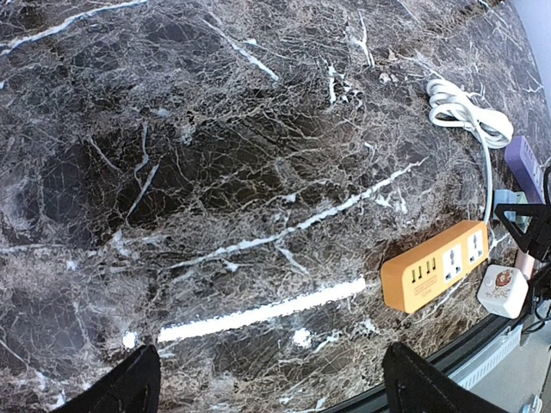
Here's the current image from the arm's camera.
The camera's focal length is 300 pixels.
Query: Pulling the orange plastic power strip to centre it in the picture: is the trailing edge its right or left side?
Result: right
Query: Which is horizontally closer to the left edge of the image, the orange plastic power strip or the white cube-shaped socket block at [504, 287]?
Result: the orange plastic power strip
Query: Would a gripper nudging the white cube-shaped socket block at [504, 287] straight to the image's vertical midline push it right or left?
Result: left
